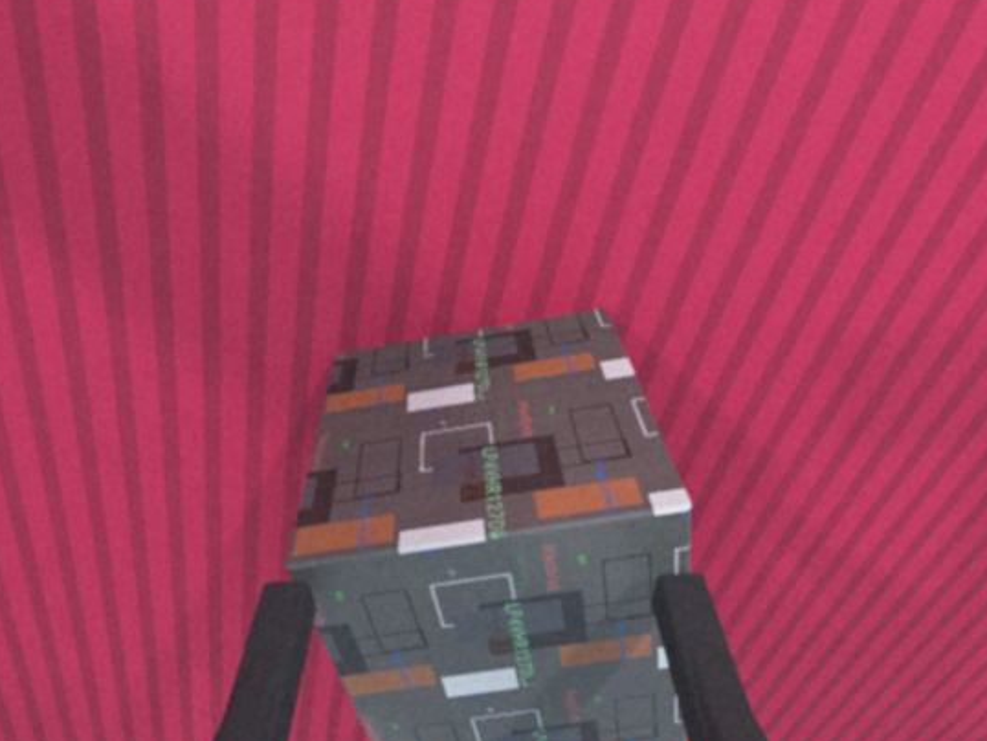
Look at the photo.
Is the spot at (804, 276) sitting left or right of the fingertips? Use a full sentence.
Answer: To center on the spot at (804, 276), the arm must translate right.
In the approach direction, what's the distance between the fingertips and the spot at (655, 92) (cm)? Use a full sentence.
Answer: The approach depth from the fingertips to the spot at (655, 92) is about 9.7 cm.
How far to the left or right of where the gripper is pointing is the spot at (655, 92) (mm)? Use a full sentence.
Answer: The lateral shift required before the jaws line up with the spot at (655, 92) is 46 mm to the right.
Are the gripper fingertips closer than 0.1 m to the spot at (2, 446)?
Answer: No
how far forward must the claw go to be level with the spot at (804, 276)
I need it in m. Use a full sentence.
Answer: Counting only the direction the gripper points, the spot at (804, 276) is ahead of the jaw tips by 0.098 m.
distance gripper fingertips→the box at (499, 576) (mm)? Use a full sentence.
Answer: The distance separating the box at (499, 576) from the fingertips is 5 mm.
